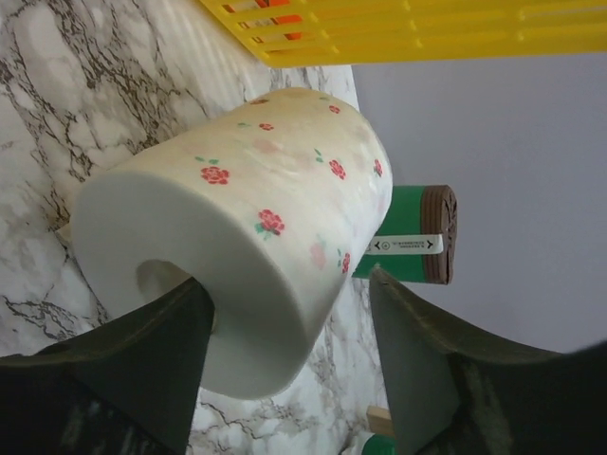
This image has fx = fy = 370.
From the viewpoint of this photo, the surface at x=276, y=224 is 11cm away.
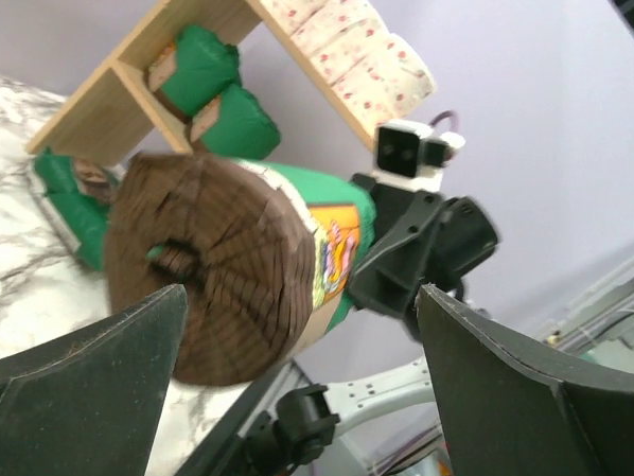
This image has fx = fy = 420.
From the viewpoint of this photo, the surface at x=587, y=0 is 80cm away.
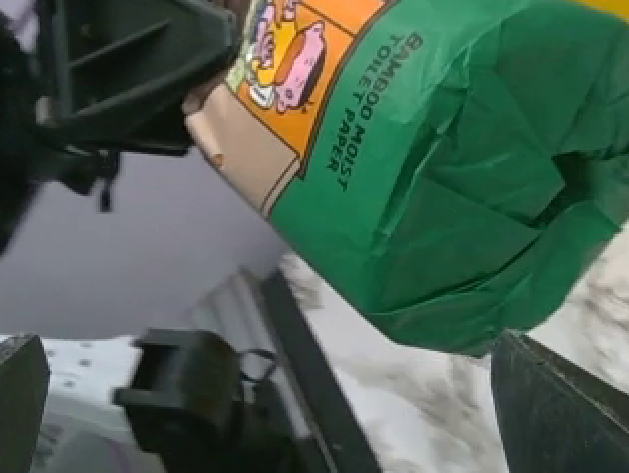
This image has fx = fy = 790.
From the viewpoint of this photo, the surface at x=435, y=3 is 20cm away.
